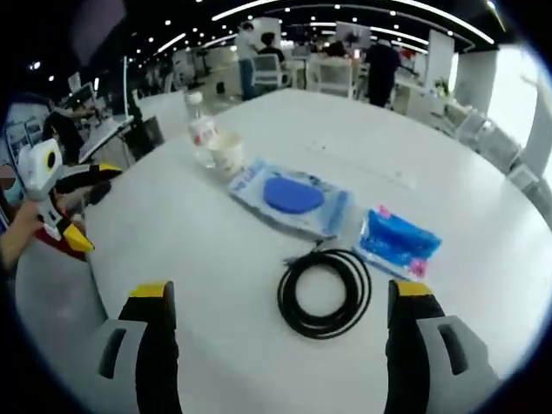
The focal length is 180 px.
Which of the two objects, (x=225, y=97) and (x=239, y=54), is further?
(x=225, y=97)

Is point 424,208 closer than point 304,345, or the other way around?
point 304,345

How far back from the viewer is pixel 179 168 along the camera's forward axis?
42.8 centimetres

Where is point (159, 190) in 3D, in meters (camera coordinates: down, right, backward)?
(-0.038, -0.275, -0.374)

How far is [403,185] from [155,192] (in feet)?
1.863

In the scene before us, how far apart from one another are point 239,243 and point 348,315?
7.18 inches

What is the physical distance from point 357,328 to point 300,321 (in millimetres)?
72

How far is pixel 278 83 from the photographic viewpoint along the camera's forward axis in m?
2.311

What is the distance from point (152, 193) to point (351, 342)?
47.7cm

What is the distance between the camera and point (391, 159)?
398 millimetres

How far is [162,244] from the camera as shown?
274mm

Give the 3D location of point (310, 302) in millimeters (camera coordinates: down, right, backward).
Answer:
(119, 42, -204)

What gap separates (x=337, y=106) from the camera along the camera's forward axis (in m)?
0.685

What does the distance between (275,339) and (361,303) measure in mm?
114

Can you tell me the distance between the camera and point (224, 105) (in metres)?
3.346

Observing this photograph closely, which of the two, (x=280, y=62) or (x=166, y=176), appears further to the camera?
(x=280, y=62)

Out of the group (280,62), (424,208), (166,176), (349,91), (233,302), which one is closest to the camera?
(233,302)

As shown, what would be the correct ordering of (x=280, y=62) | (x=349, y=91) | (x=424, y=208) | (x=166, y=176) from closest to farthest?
1. (x=424, y=208)
2. (x=166, y=176)
3. (x=349, y=91)
4. (x=280, y=62)

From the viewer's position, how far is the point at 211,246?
270 mm

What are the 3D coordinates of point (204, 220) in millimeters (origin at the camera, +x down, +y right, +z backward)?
(25, -125, -304)

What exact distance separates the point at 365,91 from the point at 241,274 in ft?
9.467

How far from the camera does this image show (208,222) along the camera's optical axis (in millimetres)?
302

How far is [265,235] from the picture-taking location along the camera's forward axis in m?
0.277
